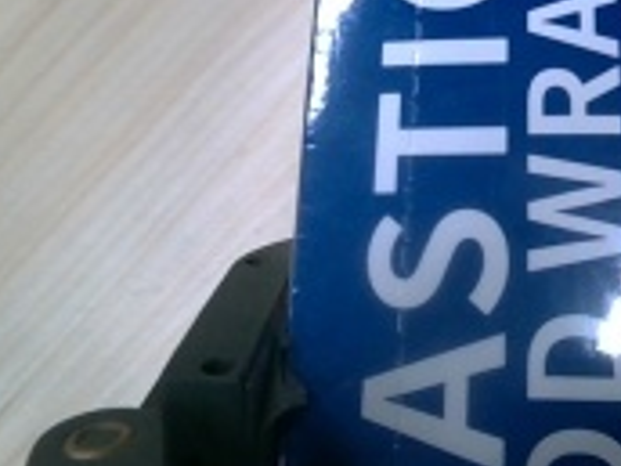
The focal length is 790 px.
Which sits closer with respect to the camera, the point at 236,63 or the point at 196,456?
the point at 196,456

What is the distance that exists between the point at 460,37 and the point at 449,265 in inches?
1.08

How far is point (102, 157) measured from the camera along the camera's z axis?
0.286 m

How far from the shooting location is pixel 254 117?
28.1 centimetres

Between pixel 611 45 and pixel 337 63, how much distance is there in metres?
0.032

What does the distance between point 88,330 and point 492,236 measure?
0.225 meters

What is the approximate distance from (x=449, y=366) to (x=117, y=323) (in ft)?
0.718

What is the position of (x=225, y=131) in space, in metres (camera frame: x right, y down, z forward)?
(-0.029, -0.035, 0.282)

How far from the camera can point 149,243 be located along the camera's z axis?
283 mm

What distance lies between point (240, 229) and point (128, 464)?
0.698 ft

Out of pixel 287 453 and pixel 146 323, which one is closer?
pixel 287 453

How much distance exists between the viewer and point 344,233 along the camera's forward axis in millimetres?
87

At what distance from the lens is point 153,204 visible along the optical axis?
11.16 inches

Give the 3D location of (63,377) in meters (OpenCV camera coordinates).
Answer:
(-0.084, 0.050, 0.283)

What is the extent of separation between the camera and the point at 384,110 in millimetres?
91

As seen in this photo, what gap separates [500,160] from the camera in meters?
0.085

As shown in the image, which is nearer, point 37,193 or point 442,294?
point 442,294

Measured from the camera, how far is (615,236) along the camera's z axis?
0.079 meters

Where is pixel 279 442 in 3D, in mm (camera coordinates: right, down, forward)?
(-3, 22, 82)

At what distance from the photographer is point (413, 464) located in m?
0.078

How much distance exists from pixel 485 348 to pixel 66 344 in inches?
9.05
